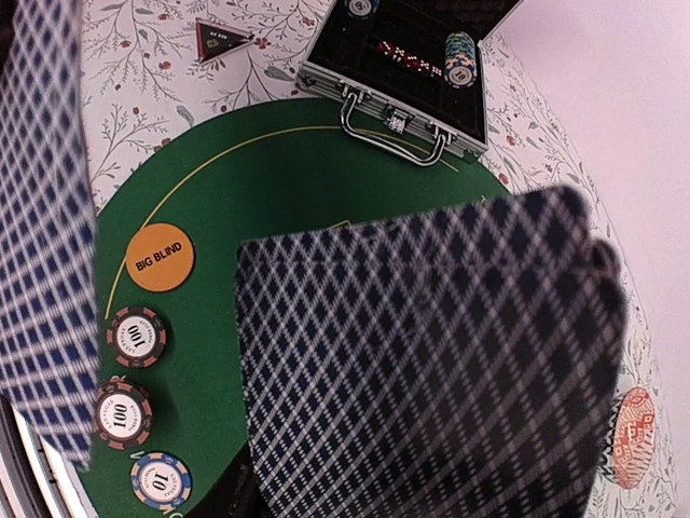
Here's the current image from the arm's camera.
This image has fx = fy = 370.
Input: Do you think the spot at 251,369 or the spot at 171,87 is closer to the camera?
Output: spot at 251,369
Input: Quick sanity check: the spot at 297,166 more than 42 cm out from the camera?
Output: no
Input: Which one is deeper in the image, the spot at 498,105 or the spot at 226,256?
Output: spot at 498,105
Input: If I'm looking through this camera, how far away is the spot at 101,377 in centimeters?
Output: 19.3
Input: The spot at 526,105 — depth in centimeters?
Output: 47.8
